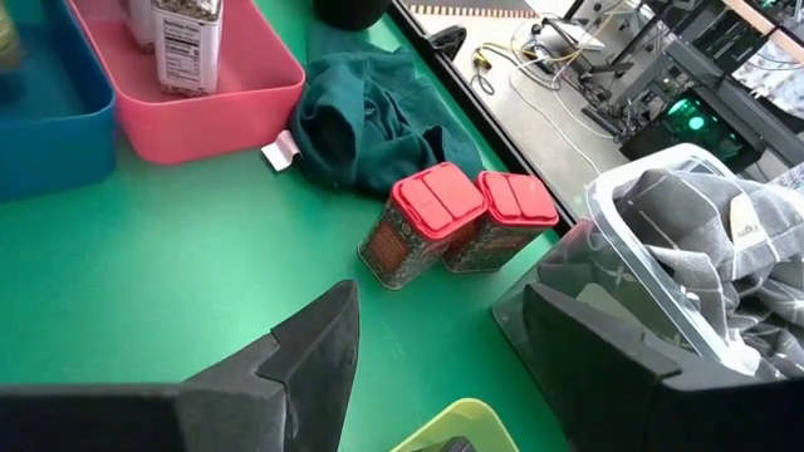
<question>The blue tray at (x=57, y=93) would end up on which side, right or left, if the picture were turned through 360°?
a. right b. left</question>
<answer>b. left</answer>
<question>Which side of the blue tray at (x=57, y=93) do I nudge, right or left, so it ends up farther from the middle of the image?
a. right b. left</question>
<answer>a. right</answer>
